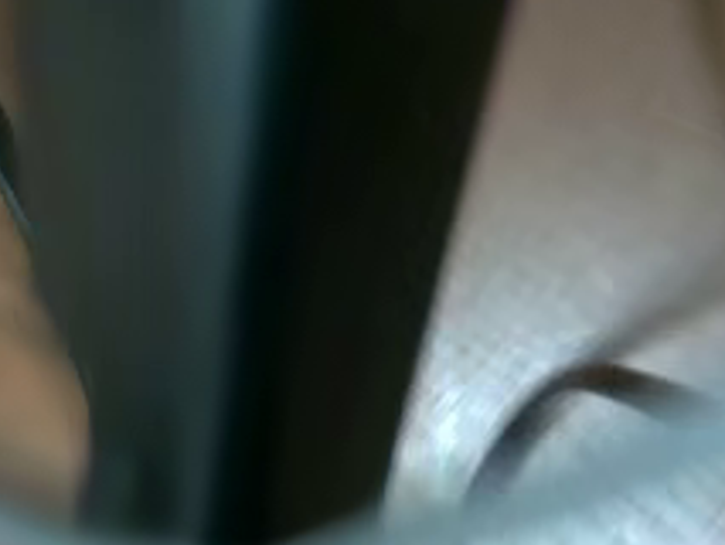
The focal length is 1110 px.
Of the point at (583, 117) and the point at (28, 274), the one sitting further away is the point at (28, 274).
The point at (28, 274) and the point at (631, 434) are 14 cm apart.
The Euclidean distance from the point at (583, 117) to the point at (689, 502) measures 7 cm.
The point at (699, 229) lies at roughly 19 cm from the camera.
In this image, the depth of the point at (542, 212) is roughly 20 cm.
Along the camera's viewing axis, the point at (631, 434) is 19 cm out.
